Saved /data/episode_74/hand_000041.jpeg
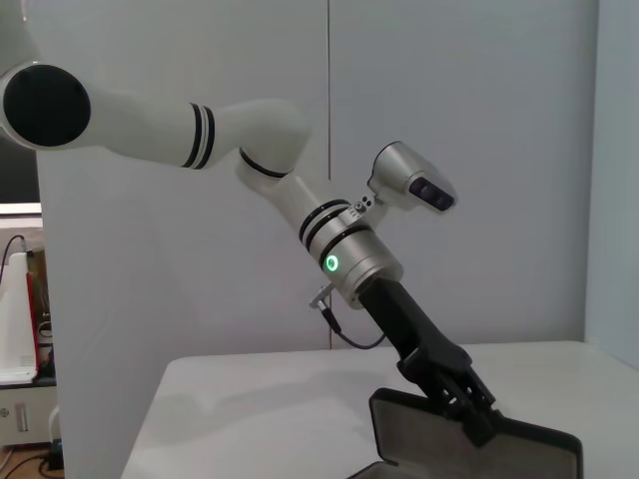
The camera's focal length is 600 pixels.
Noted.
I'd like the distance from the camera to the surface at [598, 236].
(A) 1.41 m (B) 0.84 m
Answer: B
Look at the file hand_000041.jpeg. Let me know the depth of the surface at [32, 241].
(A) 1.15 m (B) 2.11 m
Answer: B
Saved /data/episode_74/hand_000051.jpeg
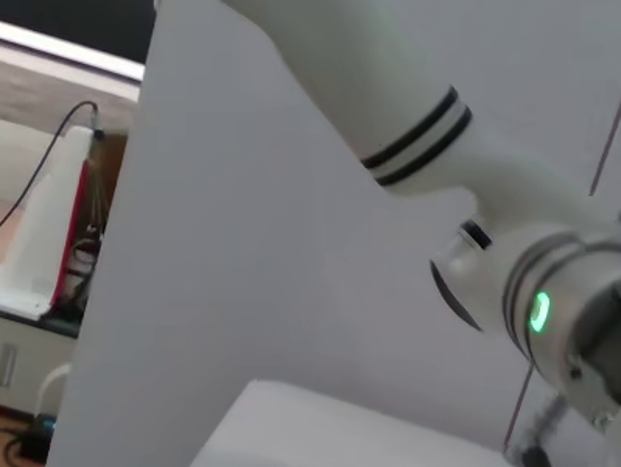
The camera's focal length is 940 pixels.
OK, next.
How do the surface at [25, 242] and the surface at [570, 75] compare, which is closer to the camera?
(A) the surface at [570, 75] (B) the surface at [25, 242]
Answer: A
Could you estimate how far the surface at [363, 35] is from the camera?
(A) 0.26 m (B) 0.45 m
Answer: B
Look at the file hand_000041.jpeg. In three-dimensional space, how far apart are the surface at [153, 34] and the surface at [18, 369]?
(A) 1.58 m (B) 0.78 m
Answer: A
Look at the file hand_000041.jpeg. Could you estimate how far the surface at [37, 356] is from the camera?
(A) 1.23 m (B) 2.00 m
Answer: B
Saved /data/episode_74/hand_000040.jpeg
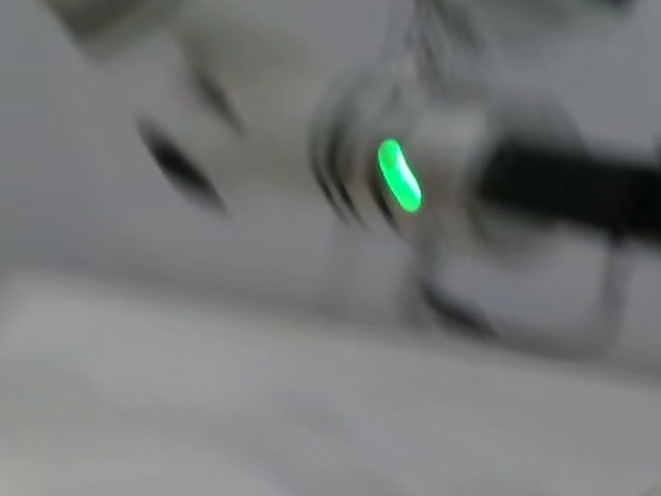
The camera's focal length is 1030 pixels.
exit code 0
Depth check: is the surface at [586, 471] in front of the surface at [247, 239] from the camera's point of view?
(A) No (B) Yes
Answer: B
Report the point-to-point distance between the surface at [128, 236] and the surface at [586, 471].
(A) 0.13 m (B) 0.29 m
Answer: B
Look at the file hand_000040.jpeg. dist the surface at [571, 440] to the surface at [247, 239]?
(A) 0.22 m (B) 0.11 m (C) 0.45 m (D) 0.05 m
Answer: A
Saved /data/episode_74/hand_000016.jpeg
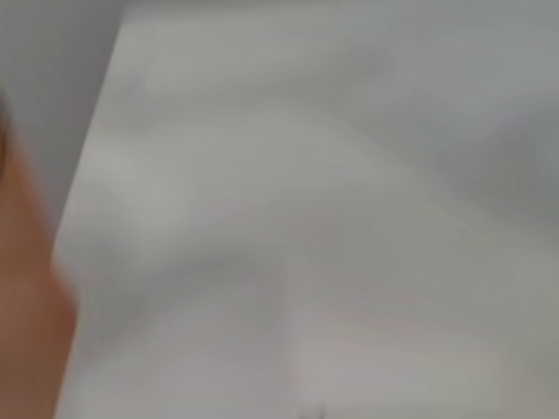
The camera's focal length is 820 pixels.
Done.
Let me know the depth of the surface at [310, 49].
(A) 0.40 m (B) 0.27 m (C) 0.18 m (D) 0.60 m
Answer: D
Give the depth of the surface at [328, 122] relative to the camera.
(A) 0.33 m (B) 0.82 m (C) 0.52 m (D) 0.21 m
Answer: C
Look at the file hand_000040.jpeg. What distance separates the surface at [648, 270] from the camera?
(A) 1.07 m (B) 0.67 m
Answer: B
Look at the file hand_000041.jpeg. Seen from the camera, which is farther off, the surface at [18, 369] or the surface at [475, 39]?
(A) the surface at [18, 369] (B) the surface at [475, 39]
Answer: A
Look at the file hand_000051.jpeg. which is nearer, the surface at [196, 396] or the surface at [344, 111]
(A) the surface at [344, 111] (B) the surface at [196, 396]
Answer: A
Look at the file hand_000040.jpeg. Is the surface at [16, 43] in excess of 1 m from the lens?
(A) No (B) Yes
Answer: A
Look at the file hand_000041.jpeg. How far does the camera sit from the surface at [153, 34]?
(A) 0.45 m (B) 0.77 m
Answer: B
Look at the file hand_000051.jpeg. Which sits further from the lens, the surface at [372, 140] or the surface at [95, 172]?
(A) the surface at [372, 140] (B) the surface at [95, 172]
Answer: B
